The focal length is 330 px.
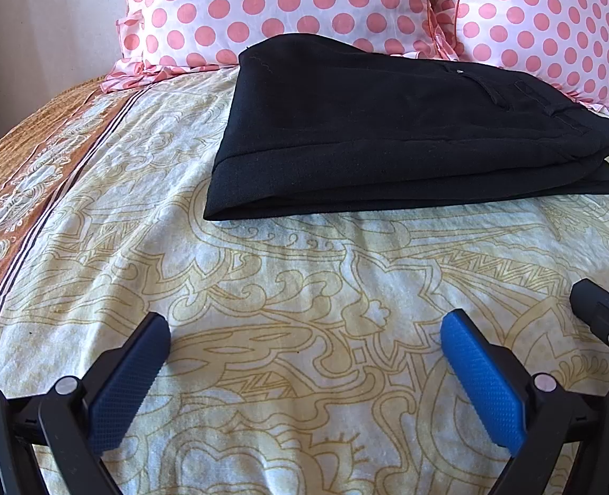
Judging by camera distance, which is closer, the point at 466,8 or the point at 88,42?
the point at 466,8

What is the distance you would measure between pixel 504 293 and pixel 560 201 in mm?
112

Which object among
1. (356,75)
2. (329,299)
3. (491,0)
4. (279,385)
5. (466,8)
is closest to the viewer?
(279,385)

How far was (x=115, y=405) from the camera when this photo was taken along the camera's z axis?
0.07 metres

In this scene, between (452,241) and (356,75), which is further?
(356,75)

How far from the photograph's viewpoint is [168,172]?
194 mm

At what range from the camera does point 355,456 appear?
84 mm

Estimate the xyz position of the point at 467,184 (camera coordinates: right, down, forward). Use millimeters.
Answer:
(84, -31, 151)

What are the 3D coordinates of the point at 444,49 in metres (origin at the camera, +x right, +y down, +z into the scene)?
(0.191, -0.266, 0.353)

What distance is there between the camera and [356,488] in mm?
76

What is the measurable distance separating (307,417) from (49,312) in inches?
4.78

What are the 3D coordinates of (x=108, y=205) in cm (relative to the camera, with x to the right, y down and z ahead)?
(-11.8, -2.4, 17.0)

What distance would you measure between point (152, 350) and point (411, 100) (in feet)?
0.69

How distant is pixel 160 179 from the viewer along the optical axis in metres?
0.19

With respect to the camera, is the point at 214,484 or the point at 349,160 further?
the point at 349,160

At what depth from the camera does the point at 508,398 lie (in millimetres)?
63

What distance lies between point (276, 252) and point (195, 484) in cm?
9.9

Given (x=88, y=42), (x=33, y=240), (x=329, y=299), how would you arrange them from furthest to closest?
(x=88, y=42) → (x=33, y=240) → (x=329, y=299)

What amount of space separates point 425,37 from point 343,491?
483 millimetres

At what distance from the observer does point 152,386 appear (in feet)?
0.32

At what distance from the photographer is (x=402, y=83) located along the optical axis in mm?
211

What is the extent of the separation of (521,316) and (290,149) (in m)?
0.13

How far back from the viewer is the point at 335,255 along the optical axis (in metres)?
0.14
